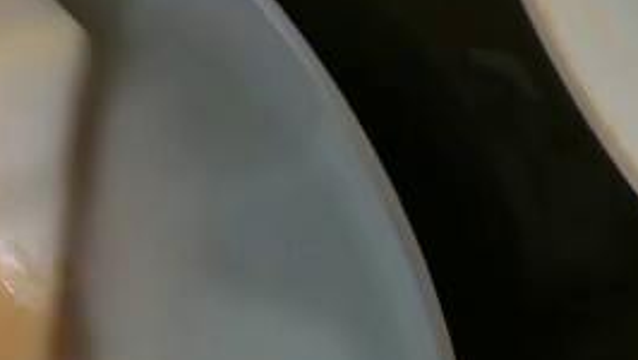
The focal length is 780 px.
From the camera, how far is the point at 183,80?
111 mm

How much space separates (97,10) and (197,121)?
2.1cm

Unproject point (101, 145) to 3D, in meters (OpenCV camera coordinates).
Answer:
(-0.030, -0.005, 0.118)

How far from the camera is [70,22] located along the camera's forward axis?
116 millimetres

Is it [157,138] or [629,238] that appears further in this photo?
[157,138]

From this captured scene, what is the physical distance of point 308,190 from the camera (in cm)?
10.7

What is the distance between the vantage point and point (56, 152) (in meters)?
0.118

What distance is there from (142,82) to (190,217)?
0.020 m

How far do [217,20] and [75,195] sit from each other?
0.035 meters

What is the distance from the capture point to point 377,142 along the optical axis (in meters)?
0.106

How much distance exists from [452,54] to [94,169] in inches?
2.13

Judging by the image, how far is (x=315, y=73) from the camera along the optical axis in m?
0.103

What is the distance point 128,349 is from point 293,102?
46 millimetres

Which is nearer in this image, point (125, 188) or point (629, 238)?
point (629, 238)

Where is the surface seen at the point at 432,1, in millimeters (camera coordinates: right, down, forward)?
(15, -23, 102)

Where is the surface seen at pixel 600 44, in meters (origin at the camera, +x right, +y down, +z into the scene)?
(0.028, -0.014, 0.075)

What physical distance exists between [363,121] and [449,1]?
0.020 m

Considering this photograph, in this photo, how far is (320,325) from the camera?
0.359 ft

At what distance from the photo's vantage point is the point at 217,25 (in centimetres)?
10.7

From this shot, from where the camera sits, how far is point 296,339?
0.111 meters
